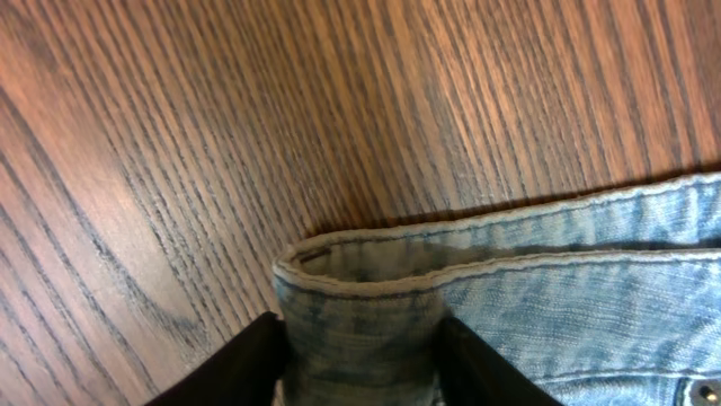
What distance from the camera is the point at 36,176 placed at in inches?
3.83

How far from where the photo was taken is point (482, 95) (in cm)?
10.2

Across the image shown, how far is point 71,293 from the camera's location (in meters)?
0.103

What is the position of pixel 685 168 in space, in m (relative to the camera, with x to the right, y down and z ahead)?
(0.098, -0.011, 0.109)

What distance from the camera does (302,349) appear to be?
8.8cm

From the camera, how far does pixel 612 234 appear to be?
104 millimetres

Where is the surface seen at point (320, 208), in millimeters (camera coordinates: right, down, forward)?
(-12, 1, 104)

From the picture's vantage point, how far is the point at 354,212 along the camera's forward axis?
105 millimetres

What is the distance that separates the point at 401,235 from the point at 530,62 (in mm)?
60

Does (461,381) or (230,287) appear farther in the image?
(230,287)

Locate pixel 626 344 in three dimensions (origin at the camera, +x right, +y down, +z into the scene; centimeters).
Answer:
(7.8, 4.1, 10.6)

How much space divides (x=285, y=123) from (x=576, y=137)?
83mm

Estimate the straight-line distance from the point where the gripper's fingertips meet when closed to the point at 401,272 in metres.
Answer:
0.020

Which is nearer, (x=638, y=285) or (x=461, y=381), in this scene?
(x=461, y=381)

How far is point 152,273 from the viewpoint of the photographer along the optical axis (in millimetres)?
103

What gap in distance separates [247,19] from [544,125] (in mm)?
87

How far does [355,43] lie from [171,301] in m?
0.089

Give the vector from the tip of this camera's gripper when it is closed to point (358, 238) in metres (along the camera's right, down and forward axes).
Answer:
(0.000, -0.024, 0.007)

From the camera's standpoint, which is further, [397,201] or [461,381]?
[397,201]

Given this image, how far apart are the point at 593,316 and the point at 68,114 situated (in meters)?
0.154

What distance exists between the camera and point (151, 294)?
10.4 centimetres

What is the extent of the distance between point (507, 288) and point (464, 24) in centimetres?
7.3

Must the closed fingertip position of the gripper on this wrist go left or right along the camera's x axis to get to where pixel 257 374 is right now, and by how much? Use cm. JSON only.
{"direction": "left", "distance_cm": 2.1}

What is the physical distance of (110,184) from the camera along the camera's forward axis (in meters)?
0.099

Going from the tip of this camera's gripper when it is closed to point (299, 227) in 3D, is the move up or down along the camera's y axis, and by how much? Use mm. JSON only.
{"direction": "up", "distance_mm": 27}
